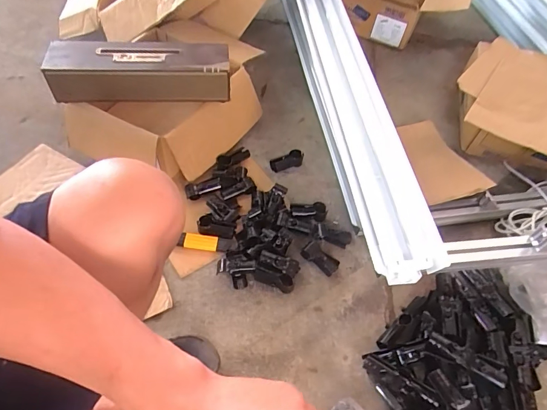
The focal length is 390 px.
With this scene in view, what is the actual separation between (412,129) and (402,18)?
17.79 inches

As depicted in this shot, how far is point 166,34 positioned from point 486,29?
123.0 cm

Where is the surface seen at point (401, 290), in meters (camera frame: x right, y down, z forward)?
(0.268, 0.180, 0.811)

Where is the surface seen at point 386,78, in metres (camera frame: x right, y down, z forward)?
(0.389, -0.433, 1.326)

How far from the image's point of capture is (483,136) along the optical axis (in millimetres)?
1036

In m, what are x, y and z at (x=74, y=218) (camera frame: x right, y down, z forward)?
(-0.187, 0.013, 0.363)

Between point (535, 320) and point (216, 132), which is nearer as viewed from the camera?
point (535, 320)

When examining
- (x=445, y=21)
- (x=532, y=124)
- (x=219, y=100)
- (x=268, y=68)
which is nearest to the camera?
(x=219, y=100)

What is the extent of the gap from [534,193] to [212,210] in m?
0.810

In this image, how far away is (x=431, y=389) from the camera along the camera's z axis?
0.650 meters

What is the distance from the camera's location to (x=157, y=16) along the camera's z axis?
41.95 inches

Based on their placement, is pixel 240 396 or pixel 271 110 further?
pixel 271 110

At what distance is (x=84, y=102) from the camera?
87.4 centimetres

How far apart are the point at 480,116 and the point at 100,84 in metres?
0.934

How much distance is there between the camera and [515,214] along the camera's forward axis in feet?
3.076

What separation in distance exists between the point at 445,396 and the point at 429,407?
0.031 m

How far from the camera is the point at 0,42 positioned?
126.2 cm

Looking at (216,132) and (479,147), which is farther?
(479,147)

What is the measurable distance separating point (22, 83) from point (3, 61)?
15.0 centimetres

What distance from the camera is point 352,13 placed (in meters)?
1.388

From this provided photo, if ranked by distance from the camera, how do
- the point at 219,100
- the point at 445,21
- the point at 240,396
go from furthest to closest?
the point at 445,21 > the point at 219,100 > the point at 240,396

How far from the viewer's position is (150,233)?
1.250 ft

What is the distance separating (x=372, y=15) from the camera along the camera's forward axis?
1367 mm
